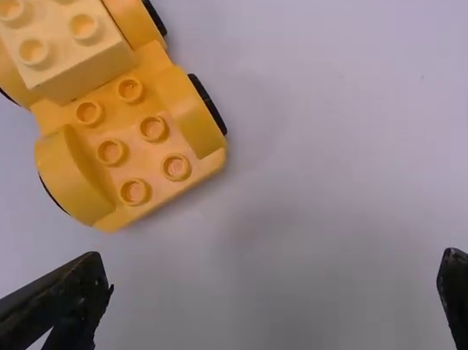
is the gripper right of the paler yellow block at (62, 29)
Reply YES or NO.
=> YES
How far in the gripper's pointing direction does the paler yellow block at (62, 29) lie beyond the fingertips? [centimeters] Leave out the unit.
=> 4.0
